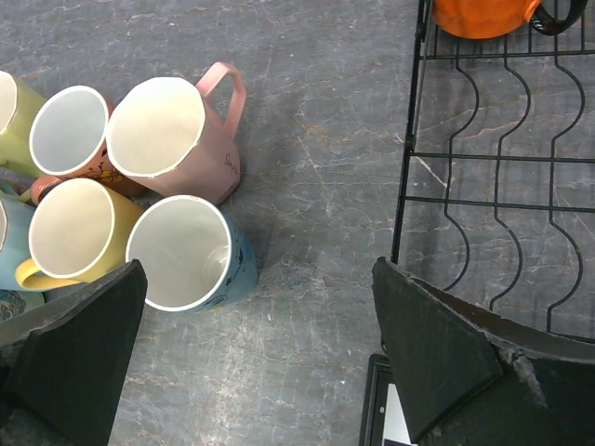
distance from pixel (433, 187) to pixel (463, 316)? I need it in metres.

0.271 metres

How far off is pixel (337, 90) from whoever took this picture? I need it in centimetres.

I'd say 39.1 centimetres.

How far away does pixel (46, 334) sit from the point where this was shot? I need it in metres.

I'd estimate 0.077 metres.

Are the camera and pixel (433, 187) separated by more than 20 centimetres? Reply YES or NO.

YES.

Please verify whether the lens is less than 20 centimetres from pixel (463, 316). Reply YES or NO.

YES.

